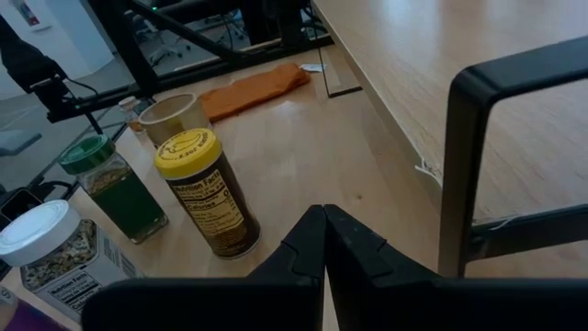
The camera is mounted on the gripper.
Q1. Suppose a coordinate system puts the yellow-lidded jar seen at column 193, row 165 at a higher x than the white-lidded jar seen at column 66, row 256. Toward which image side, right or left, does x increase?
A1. Right

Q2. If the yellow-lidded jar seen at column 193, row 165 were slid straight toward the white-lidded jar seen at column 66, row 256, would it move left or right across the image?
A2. Left

